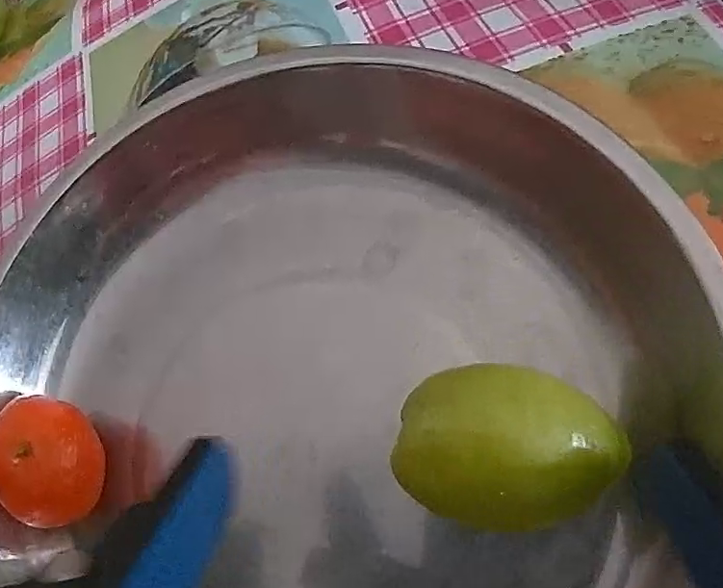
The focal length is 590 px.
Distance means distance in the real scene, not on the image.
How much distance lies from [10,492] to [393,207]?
0.478 ft

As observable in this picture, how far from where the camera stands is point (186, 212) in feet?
0.632

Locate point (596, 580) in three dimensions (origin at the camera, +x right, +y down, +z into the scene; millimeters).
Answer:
(57, 73, 127)

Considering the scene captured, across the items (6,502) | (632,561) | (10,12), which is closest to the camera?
(632,561)

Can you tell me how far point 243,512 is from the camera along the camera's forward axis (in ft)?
0.525

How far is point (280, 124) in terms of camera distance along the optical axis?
0.594 feet

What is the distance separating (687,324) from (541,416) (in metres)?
0.043

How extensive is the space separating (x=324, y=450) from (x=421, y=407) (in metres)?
0.045

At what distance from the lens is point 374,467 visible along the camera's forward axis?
155mm

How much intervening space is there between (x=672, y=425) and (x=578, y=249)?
53 mm

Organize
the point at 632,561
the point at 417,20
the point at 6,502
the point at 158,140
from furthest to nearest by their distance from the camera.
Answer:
the point at 417,20 → the point at 158,140 → the point at 6,502 → the point at 632,561

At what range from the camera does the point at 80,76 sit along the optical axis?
0.812ft

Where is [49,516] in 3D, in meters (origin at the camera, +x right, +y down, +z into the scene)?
(-0.094, 0.065, 0.149)

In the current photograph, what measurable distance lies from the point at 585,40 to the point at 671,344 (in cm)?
11.9

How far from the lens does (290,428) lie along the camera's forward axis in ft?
0.541

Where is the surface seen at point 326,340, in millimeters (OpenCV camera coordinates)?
(-10, 13, 171)

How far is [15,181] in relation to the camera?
0.235 metres

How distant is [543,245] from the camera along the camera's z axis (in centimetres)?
15.8

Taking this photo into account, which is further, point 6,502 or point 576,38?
point 576,38

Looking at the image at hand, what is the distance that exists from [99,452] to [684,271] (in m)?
0.168

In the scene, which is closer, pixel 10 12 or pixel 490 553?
pixel 490 553

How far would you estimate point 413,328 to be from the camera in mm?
166

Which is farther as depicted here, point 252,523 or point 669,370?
point 252,523
